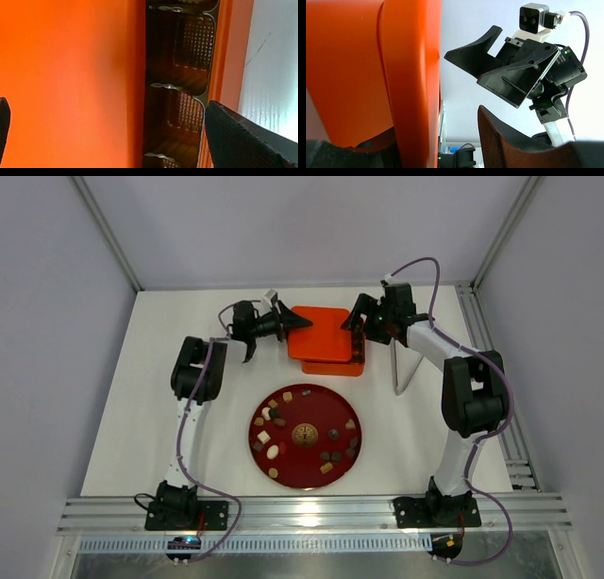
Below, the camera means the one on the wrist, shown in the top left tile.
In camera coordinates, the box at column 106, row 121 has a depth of 18 centimetres.
